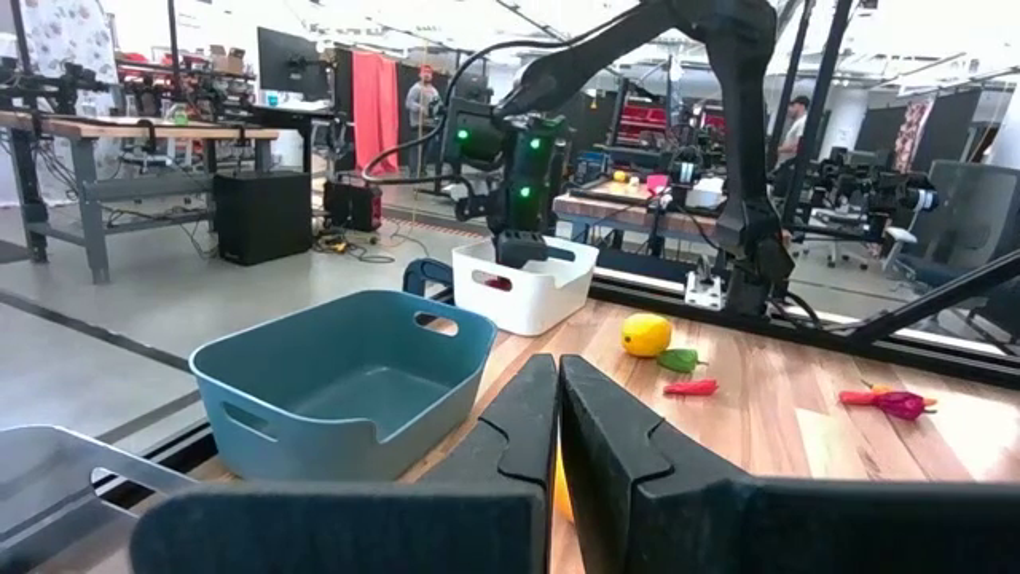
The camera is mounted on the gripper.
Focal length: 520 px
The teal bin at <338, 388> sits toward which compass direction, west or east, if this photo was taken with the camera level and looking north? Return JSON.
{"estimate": "west"}
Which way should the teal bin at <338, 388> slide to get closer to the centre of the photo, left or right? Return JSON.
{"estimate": "right"}
